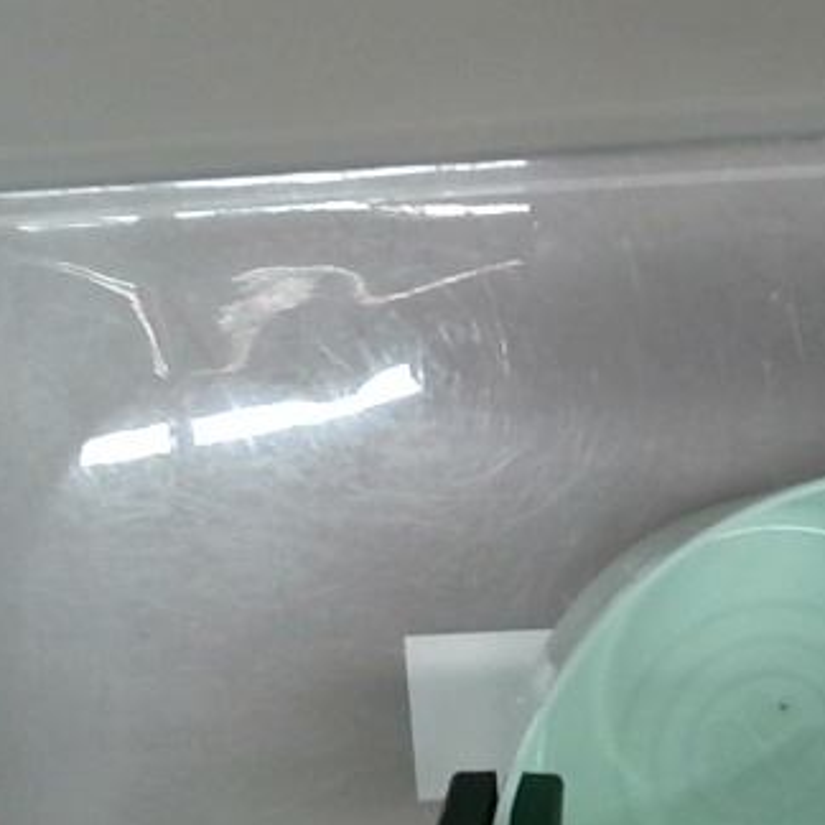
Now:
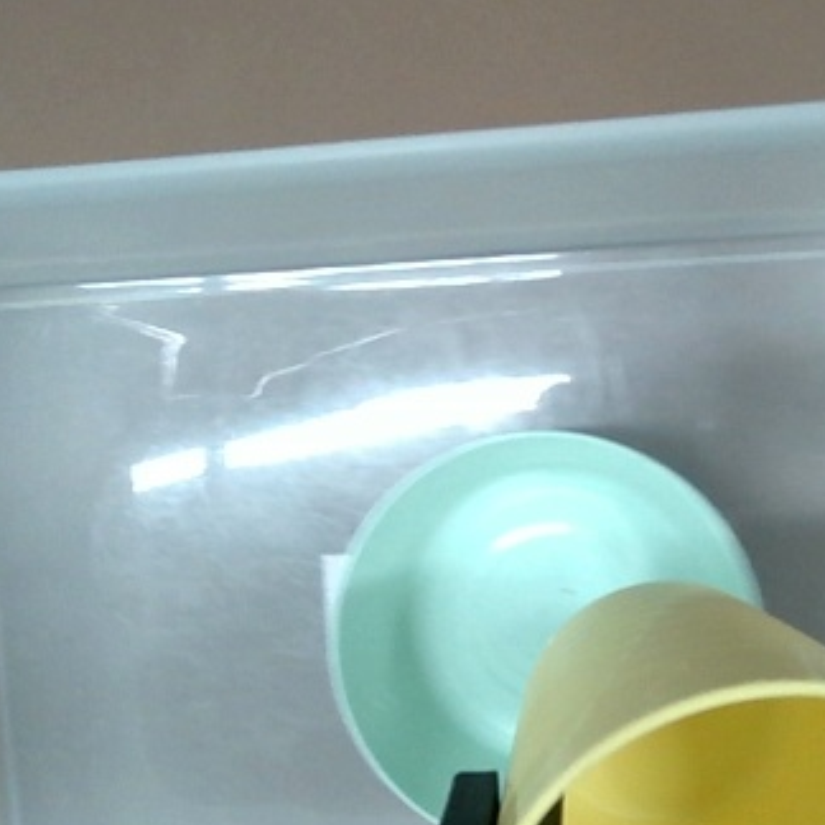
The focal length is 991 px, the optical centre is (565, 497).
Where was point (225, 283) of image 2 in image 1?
[231, 195]
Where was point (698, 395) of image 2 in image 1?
out of view
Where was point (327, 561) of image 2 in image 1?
[416, 641]
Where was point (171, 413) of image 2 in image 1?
[148, 408]
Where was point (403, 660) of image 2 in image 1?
hidden
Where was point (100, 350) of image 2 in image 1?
[24, 303]
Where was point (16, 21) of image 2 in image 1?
out of view
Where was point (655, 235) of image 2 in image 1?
out of view
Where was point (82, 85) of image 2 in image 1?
out of view
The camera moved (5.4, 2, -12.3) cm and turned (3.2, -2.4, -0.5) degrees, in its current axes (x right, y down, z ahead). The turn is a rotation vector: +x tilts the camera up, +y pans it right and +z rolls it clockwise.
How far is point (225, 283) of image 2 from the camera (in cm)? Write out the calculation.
In image 1: (231, 195)
Lens distortion: small
Corrected for the turn = (231, 195) rotated by (-3.2, 2.4, 0.5) degrees = (284, 255)
Shift in x = 284 − 225 = 59 px
Pixels from centre = 284 − 565 = -281 px
Depth = (focal length × move right − pixels from centre × move ahead) ÷ shift = (991 × 5.4 − (-281) × (-12.3)) ÷ 59 = (5351.4 − 3456.3) ÷ 59 = 1895.1 ÷ 59 = 32.1 cm
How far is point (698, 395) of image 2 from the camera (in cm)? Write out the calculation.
In image 1: out of view, so can't triangulate
Depth ≈ 30.9 cm
